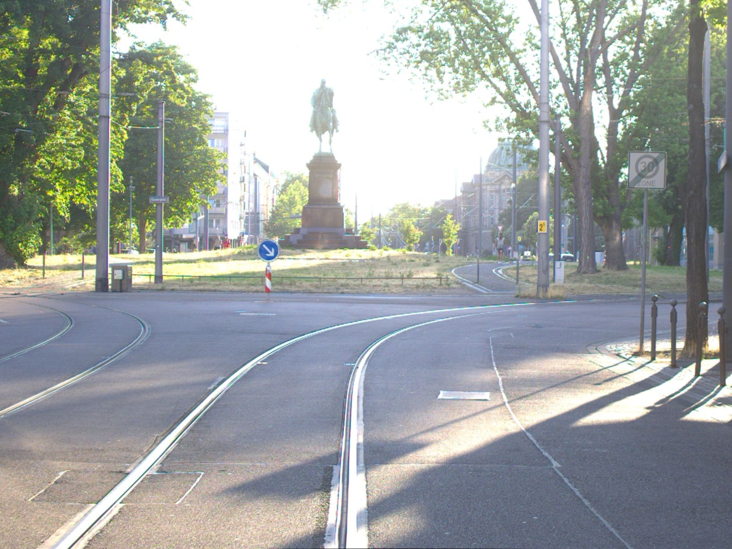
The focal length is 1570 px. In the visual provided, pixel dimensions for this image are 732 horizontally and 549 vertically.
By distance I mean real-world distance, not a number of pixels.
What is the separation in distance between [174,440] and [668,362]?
11.6 m

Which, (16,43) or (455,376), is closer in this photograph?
(455,376)

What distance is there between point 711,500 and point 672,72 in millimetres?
59571

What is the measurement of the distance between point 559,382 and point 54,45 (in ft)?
157

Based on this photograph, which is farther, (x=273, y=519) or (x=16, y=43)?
(x=16, y=43)

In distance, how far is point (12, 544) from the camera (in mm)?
8159

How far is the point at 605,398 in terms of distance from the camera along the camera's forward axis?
1695cm

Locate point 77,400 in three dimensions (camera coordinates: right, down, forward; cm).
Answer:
(-286, 124, 1559)

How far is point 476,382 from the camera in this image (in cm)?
1874

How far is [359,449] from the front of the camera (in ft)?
41.5

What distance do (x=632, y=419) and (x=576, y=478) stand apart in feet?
13.6

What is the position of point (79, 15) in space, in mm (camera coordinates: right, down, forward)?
(-11355, -10210, 62289)

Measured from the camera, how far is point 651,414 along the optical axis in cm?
1549

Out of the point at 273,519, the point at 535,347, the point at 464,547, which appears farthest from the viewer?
the point at 535,347

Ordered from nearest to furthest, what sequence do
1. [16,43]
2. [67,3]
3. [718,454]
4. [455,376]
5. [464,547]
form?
[464,547], [718,454], [455,376], [67,3], [16,43]

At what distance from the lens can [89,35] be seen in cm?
6133

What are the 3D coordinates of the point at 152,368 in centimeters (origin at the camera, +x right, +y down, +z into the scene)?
(-272, 118, 2001)

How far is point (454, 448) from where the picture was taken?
1239 centimetres

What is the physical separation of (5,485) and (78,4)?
166 feet

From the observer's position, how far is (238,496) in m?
9.92

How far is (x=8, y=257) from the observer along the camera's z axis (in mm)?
64190

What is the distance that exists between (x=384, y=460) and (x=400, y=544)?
334 cm

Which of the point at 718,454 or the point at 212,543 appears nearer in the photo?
the point at 212,543
